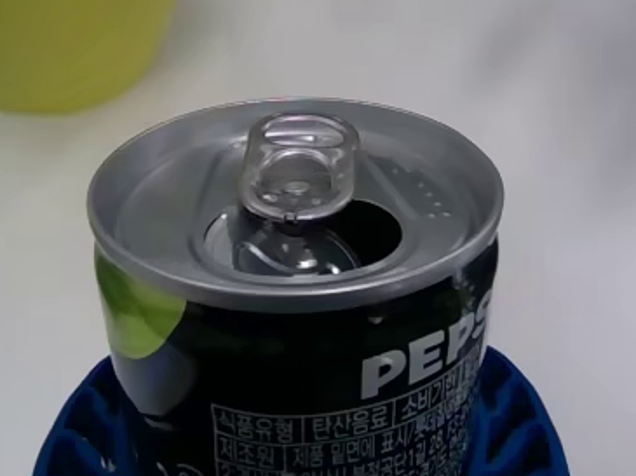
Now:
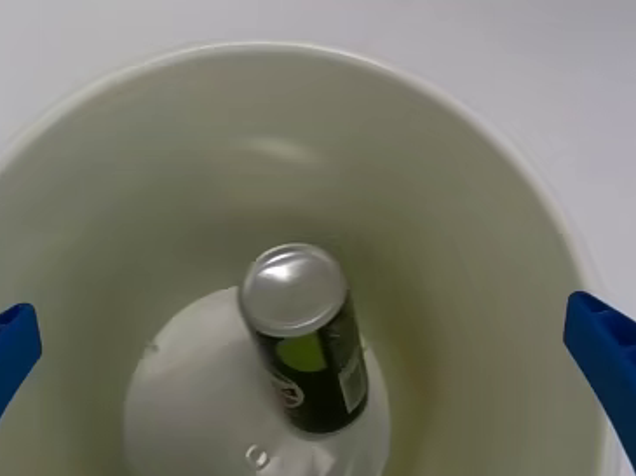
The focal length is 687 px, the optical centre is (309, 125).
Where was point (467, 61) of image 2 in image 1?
out of view
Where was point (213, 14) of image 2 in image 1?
out of view
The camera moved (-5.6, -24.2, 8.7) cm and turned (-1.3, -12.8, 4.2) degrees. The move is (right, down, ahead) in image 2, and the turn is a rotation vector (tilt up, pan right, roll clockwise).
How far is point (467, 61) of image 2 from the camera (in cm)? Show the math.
Same point in image 1: out of view, so can't triangulate
Depth by eye ≈ 52.8 cm
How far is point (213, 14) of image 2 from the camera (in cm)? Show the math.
Same point in image 1: out of view, so can't triangulate
Depth by eye ≈ 53.5 cm
